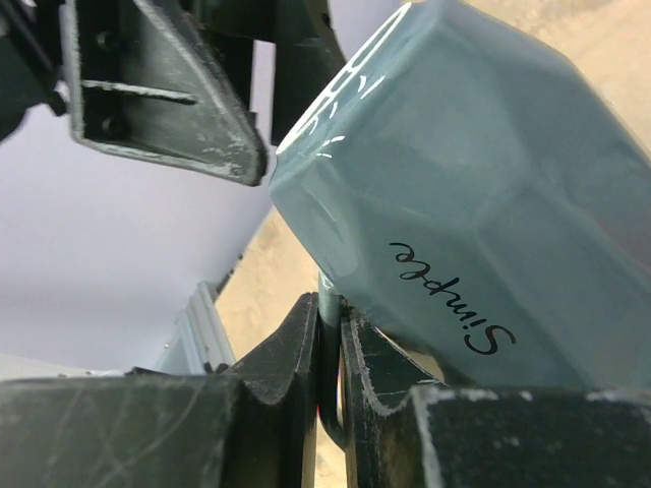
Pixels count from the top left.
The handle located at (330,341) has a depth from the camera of 10 centimetres.
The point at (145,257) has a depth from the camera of 70 centimetres.
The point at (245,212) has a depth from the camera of 73 centimetres.
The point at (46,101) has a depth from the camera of 24 centimetres.
